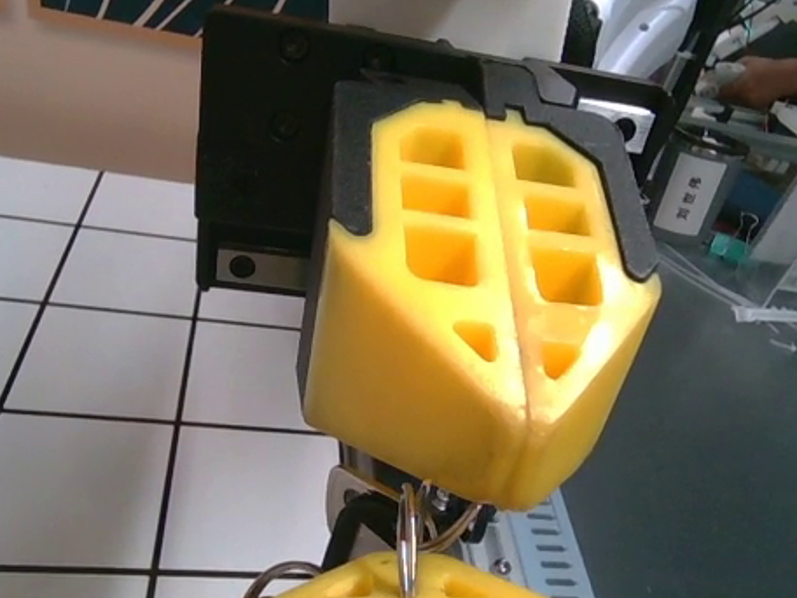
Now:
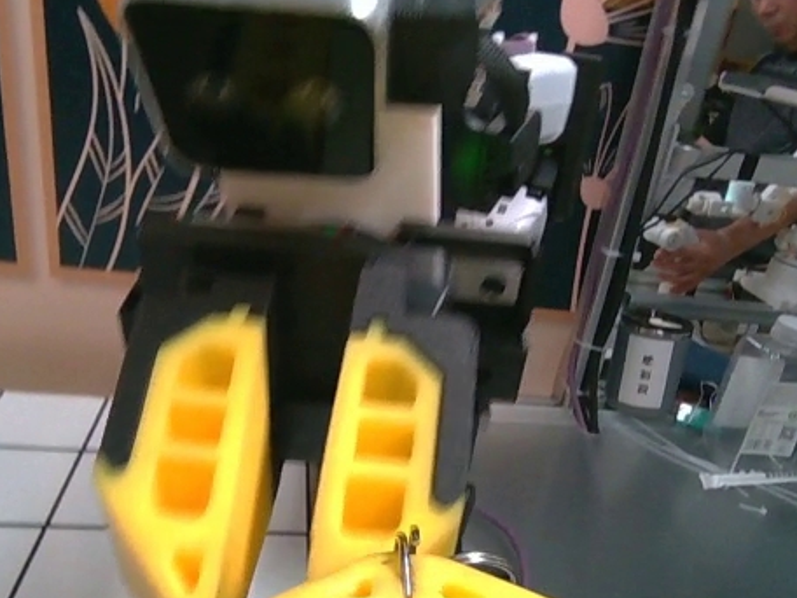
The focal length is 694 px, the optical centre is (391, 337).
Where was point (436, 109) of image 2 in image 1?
out of view
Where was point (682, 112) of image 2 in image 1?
out of view
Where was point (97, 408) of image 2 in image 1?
[92, 180]
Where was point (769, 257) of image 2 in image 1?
out of view
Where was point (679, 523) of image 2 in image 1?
[710, 353]
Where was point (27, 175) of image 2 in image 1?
out of view
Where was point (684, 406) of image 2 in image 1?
[719, 237]
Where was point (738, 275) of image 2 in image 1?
[776, 107]
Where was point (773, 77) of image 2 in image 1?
out of view
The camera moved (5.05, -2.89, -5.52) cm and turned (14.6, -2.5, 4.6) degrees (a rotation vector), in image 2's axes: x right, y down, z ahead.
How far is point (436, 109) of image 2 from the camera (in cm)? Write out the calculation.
Match in image 1: out of view, so can't triangulate
Estimated depth: about 12.7 cm
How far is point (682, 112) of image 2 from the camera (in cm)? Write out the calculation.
Match in image 1: out of view, so can't triangulate
Estimated depth: about 67.2 cm
